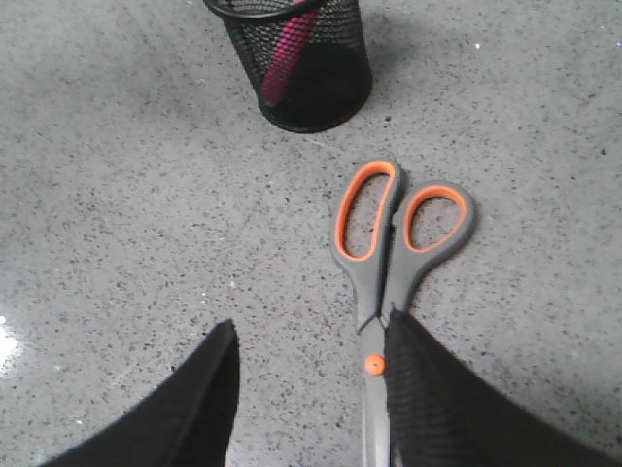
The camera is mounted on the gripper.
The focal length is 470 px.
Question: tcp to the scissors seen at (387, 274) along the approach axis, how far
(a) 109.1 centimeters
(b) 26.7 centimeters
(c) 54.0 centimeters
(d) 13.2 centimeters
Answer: (d)

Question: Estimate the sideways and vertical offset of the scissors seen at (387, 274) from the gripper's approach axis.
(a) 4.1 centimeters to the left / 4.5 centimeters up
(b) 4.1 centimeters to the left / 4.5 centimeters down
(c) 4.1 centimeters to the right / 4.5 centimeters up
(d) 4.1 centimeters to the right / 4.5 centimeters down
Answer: (d)

